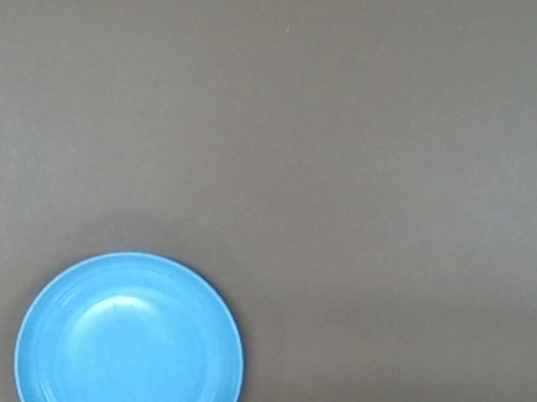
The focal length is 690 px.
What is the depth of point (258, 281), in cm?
62.7
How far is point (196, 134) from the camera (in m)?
0.613
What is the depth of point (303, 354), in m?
0.635
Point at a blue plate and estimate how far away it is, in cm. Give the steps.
Location: (128, 342)
Opposite edges: (15, 364), (242, 364)
Size in pixels = 242 − 15 = 227 px
Physical size ≈ 20.0 cm
Depth = focal length × physical size ÷ size in pixels = 690 × 20.0 ÷ 227 = 60.8 cm
